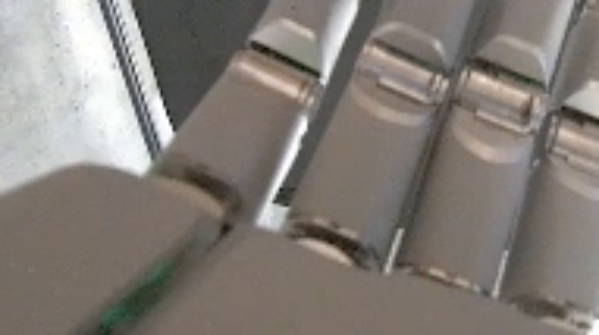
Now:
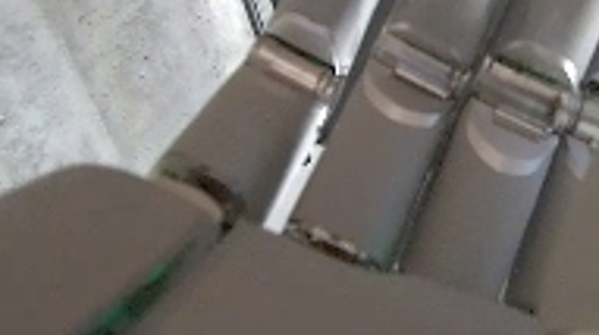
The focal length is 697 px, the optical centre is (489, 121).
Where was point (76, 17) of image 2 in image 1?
out of view
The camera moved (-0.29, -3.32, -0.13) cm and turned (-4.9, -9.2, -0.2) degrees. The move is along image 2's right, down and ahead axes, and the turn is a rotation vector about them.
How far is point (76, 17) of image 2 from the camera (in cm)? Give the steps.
In image 1: out of view, so can't triangulate
Estimated depth ~ 66.9 cm
